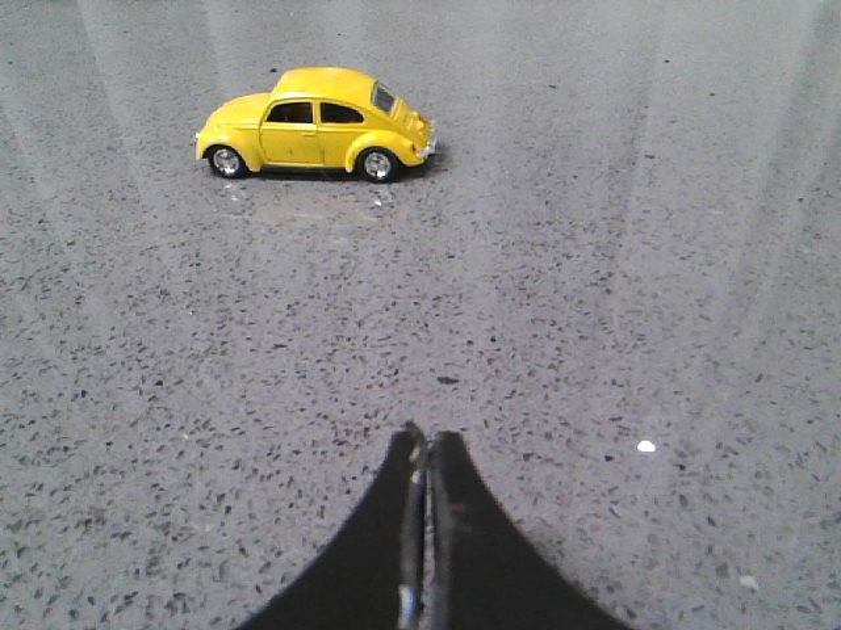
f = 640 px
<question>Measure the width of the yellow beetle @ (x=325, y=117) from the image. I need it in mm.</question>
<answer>roughly 46 mm</answer>
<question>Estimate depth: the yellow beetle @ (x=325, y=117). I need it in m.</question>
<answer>roughly 0.284 m</answer>
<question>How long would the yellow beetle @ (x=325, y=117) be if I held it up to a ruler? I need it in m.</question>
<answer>roughly 0.104 m</answer>
